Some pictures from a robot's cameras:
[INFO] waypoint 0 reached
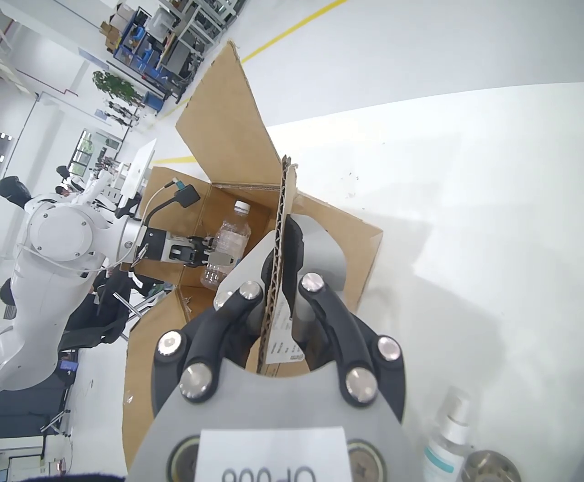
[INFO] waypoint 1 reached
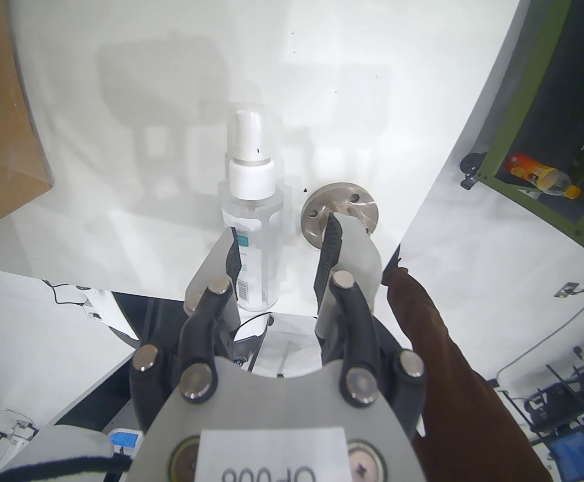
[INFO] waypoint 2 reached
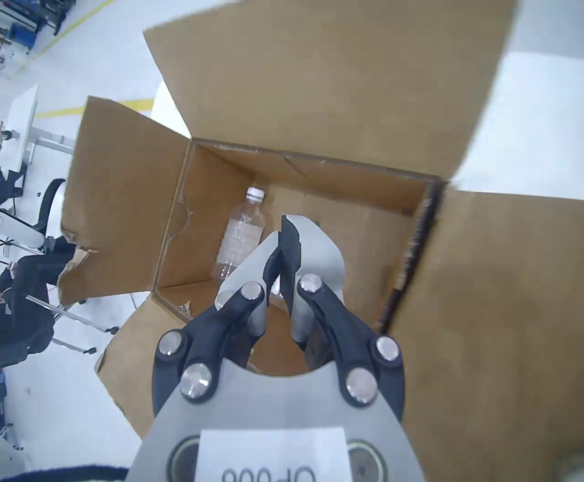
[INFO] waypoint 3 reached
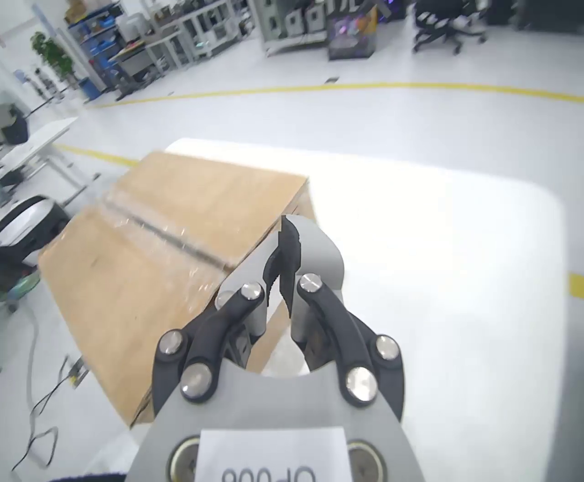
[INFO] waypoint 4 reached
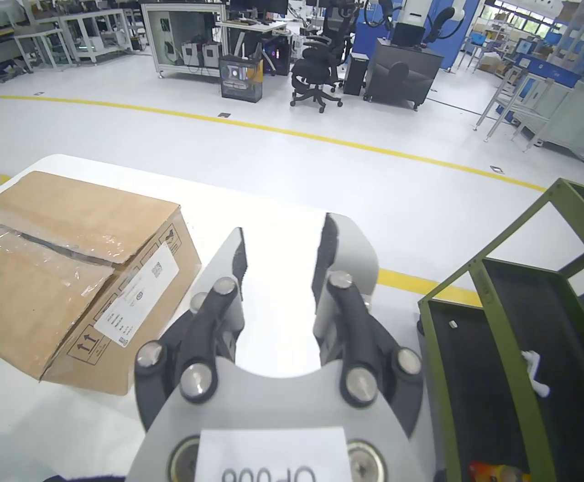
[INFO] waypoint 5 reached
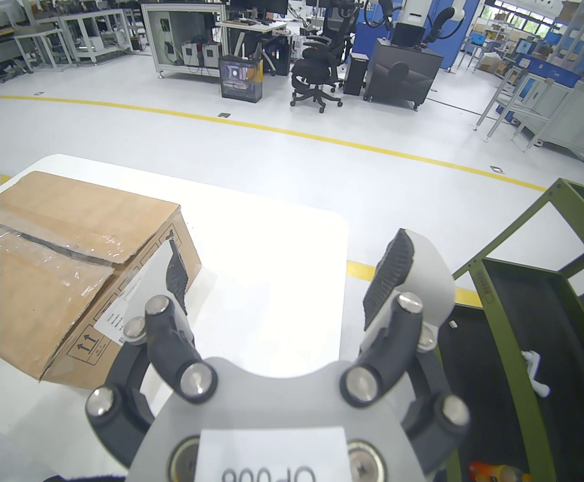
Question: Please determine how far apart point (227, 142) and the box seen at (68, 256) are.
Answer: 193.4cm

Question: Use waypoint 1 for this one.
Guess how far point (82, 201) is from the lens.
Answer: 16.5cm

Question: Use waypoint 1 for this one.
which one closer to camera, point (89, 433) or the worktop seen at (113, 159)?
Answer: the worktop seen at (113, 159)

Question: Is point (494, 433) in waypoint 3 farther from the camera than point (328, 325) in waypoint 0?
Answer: yes

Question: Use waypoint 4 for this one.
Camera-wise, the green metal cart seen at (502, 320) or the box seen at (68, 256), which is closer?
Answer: the box

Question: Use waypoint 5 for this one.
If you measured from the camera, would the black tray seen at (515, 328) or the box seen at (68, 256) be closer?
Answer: the box

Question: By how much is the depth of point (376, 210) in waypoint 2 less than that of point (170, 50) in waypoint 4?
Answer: 257.8cm

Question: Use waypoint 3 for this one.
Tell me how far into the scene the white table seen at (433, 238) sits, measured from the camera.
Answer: 31.1cm

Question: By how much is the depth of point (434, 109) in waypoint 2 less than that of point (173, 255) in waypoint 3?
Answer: 7.4cm

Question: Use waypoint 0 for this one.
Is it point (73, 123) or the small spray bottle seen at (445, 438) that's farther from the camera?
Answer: point (73, 123)

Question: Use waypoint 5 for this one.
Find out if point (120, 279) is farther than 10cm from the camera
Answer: yes

